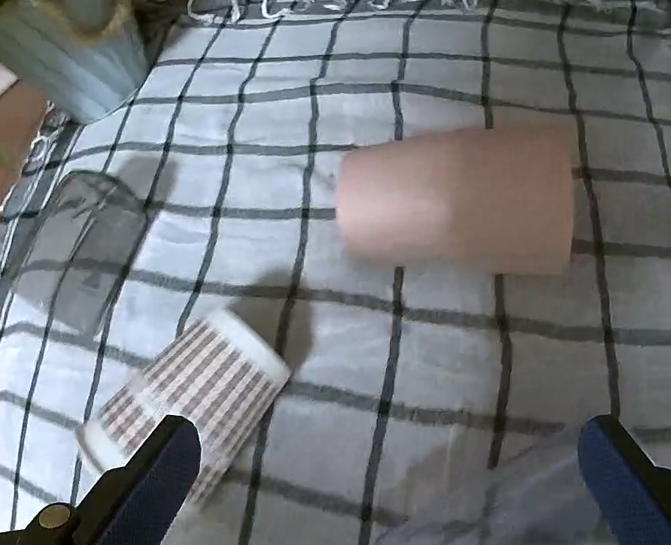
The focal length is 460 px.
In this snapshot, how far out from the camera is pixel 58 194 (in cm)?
26.5

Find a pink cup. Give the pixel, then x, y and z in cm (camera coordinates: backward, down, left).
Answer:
(455, 199), at (-19.5, -3.2, -5.2)

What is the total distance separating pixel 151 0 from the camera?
395 millimetres

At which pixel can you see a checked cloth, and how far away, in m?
(440, 349), 0.227 m

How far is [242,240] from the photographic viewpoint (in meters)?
0.281

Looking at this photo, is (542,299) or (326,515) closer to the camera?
(326,515)

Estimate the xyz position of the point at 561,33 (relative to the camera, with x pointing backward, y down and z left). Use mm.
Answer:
(-312, -201, -180)

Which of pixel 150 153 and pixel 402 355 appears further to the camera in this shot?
pixel 150 153

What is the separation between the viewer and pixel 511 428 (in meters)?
0.202

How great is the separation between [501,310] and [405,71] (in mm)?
196

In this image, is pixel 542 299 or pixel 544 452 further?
pixel 542 299

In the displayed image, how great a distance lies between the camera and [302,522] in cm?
20.3

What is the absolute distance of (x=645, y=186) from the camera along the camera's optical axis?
0.787ft

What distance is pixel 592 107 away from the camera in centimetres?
27.4

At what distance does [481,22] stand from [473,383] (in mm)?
292

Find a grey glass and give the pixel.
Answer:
(86, 252)

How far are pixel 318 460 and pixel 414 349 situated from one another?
0.074 metres

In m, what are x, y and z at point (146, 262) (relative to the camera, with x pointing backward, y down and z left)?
(-0.291, -0.007, 0.127)

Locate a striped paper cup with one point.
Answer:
(199, 395)

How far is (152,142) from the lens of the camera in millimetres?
343

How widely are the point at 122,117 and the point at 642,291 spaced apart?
422 mm
